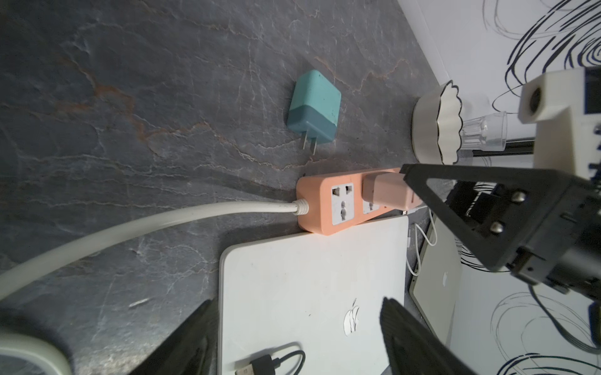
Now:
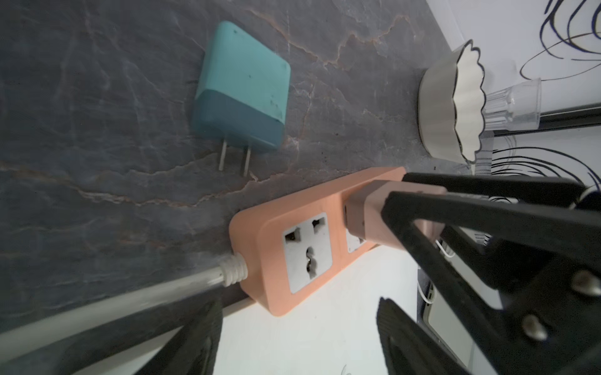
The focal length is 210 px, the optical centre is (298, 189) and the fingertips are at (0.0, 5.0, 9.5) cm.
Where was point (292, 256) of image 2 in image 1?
[334, 203]
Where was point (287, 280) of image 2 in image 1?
[331, 216]
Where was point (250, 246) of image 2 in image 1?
[314, 191]
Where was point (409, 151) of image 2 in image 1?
[404, 157]
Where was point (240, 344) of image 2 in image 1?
[300, 256]
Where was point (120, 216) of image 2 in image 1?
[252, 168]
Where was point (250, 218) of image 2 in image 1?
[311, 179]
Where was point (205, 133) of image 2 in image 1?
[296, 128]
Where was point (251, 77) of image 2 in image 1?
[324, 100]
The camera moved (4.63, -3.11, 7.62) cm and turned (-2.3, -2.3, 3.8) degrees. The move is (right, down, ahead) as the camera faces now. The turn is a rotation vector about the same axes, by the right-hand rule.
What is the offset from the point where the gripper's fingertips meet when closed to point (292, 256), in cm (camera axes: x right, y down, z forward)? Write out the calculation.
Same point in image 1: (334, 203)
Lens distortion: small
Without the rotation = (334, 203) rotated by (2.3, 2.3, -3.8) degrees = (343, 192)
Disparity in y = 192 - 256 = -64 px
Pixels from centre = 192 - 189 = 3 px
Depth = (focal length * move down - pixels from centre * move ahead) / disparity = (210 * (-3.11) - 3 * 7.62) / (-64) = (-653.1 - 22.86) / (-64) = -675.96 / (-64) = 10.6 cm
Right of the camera: about -0.3 cm
Down from the camera: about 3.2 cm
Offset = (right, down, depth) - fingertips = (-0.3, 3.2, 10.6) - (0.0, 5.0, 9.5) = (-0.3, -1.8, 1.1) cm
Between the fingers? no
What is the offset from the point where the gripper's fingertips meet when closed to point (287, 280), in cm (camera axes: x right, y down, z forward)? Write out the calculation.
Same point in image 1: (331, 216)
Lens distortion: small
Without the rotation = (331, 216) rotated by (2.3, 2.3, -3.8) degrees = (341, 205)
Disparity in y = 205 - 280 = -75 px
Pixels from centre = 205 - 189 = 16 px
Depth = (focal length * move down - pixels from centre * move ahead) / disparity = (210 * (-3.11) - 16 * 7.62) / (-75) = (-653.1 - 121.92) / (-75) = -775.02 / (-75) = 10.3 cm
Right of the camera: about -0.5 cm
Down from the camera: about 4.2 cm
Offset = (right, down, depth) - fingertips = (-0.5, 4.2, 10.3) - (0.0, 5.0, 9.5) = (-0.5, -0.8, 0.8) cm
Between the fingers? maybe
